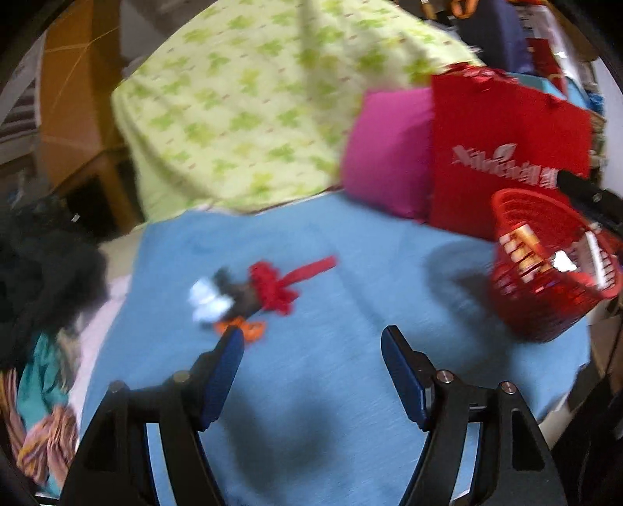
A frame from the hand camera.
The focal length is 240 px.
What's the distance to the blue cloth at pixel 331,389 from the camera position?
233 millimeters
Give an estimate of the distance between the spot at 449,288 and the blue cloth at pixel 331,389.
229 millimeters
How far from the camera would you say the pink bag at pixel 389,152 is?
477 millimeters
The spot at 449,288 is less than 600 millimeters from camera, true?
yes
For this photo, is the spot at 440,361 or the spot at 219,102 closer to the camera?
the spot at 440,361
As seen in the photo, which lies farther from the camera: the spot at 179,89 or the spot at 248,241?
the spot at 179,89
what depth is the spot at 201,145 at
804 millimeters
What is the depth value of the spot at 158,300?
432 millimeters
